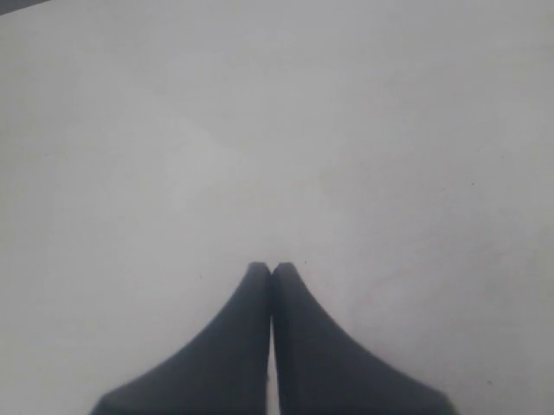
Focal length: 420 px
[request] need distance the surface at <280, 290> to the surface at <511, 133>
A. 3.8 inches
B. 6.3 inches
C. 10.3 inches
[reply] C
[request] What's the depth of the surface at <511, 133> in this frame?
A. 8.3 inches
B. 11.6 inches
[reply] B
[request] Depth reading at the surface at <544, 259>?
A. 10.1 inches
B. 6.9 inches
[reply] A
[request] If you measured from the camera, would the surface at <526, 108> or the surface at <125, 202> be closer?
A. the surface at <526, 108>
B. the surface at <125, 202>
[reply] A
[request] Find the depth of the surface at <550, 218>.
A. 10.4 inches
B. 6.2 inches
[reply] A
